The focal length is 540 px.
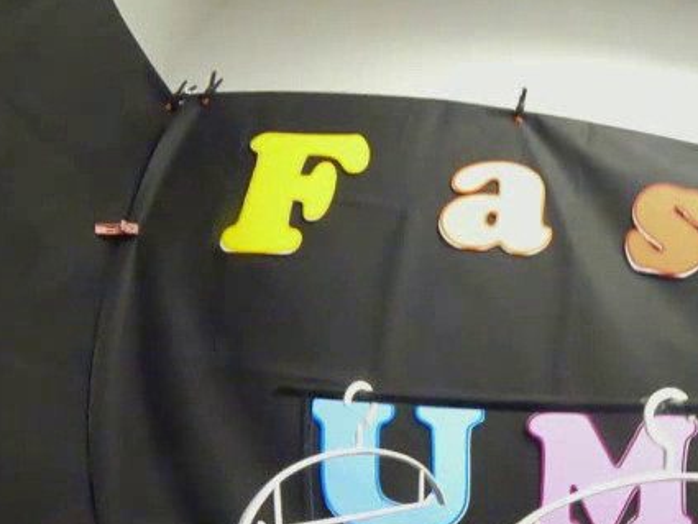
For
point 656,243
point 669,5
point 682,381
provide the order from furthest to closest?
point 669,5 → point 656,243 → point 682,381

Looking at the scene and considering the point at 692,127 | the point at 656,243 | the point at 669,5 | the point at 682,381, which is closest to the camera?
the point at 682,381

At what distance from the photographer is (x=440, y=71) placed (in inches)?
60.66

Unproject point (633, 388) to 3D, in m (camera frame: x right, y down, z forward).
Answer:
(0.543, 0.279, 0.878)

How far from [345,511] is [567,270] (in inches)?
27.52

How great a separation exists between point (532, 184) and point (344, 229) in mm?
418

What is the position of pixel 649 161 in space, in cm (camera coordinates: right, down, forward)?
(67.2, -29.3, 107.2)

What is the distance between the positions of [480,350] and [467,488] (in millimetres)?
298

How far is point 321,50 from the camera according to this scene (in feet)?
5.387

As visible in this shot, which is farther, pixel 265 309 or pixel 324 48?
pixel 324 48

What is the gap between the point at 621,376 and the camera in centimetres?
89.2

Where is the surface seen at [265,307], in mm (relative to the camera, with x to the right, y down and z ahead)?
(-177, 97, 1080)

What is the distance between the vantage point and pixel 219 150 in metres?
1.262

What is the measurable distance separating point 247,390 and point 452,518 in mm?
486

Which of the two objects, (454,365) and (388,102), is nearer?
(454,365)

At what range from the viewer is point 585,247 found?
1.012 metres

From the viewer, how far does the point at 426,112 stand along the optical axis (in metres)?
1.204

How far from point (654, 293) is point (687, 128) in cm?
55.6

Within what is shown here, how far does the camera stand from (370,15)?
5.611 feet

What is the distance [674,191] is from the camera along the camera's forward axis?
1030 millimetres

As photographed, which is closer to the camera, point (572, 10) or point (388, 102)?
point (388, 102)

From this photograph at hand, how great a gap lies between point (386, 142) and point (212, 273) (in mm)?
494

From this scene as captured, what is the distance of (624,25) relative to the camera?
159.5cm
